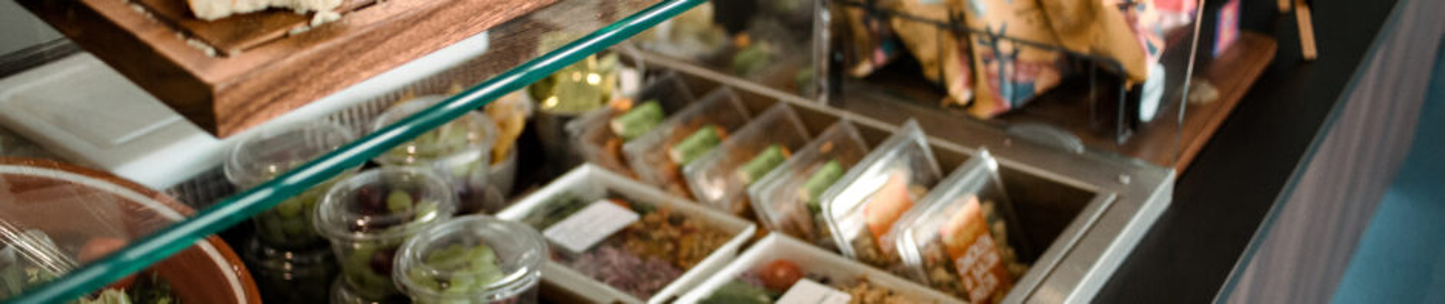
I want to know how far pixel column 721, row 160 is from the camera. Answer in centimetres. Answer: That's 148.8 centimetres.
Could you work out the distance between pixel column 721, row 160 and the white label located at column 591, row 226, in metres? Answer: approx 0.137 metres
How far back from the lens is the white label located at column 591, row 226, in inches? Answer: I'd say 55.9 inches.
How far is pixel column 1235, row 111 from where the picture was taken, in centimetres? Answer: It's 162.4 centimetres away.
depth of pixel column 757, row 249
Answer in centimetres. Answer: That's 138.2 centimetres.
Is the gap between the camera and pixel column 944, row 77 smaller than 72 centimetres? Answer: no
